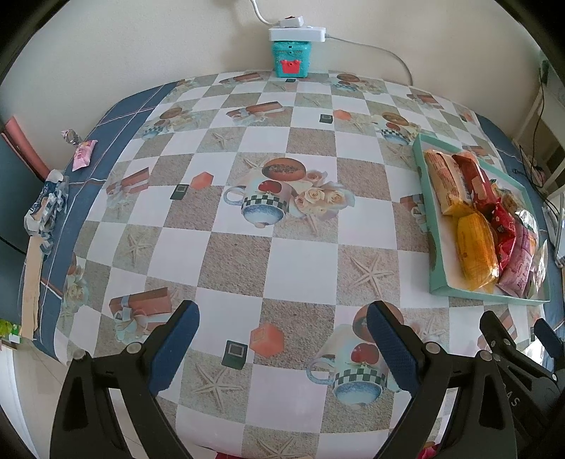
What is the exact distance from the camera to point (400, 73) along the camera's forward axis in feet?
1.167

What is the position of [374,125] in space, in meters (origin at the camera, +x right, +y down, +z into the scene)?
(0.152, -0.191, 0.293)

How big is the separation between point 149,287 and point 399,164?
351 millimetres

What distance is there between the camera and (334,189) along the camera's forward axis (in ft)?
0.790

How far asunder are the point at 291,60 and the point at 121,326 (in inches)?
21.04

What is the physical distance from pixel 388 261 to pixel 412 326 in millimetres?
71

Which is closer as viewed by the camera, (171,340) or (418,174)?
(171,340)

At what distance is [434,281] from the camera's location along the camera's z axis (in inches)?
6.94

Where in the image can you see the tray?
(422,177)

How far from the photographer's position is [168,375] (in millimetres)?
67

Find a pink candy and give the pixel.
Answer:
(84,154)

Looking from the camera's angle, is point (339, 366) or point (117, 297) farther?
point (117, 297)

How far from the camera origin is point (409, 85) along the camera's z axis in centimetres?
36.1

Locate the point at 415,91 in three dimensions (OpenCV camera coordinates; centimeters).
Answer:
(31.9, -36.0, 35.0)

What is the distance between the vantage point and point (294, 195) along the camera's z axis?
23.8 cm

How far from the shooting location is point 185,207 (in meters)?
0.240

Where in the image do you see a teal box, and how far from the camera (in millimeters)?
[290, 58], 329 millimeters

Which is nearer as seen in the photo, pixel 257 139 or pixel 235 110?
pixel 257 139

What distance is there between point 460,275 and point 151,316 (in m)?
0.344

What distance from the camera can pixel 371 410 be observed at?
0.141 meters

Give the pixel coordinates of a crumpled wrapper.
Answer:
(48,205)
